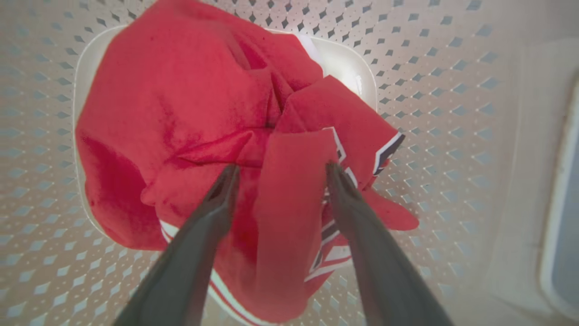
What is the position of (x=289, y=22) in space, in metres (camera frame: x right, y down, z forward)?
(0.001, -0.107, 0.174)

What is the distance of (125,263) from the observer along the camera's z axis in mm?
169

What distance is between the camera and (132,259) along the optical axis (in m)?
0.173

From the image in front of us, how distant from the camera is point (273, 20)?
0.173 metres

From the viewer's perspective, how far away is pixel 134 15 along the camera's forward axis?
16.3 centimetres

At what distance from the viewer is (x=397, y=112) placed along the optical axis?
0.593ft

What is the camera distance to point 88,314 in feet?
0.428

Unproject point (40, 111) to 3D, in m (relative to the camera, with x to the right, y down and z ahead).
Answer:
(-0.173, -0.032, 0.146)

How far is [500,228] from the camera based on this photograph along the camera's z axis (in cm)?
23.4

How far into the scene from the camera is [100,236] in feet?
0.583

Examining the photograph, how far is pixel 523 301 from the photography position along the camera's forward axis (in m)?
0.249
